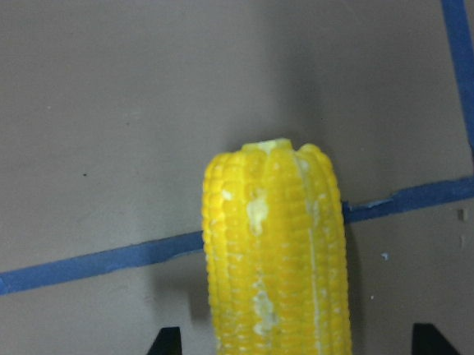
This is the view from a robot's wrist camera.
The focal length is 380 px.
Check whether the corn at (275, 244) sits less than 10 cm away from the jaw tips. yes
